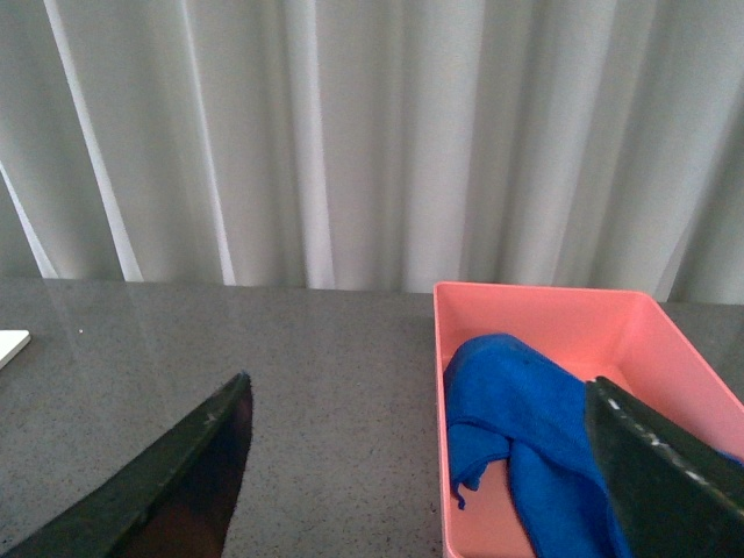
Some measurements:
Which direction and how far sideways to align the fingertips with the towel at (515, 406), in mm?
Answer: 124 mm right.
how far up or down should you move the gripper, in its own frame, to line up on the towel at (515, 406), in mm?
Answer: 243 mm down.
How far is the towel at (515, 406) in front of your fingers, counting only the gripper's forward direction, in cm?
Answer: 23.9 cm.
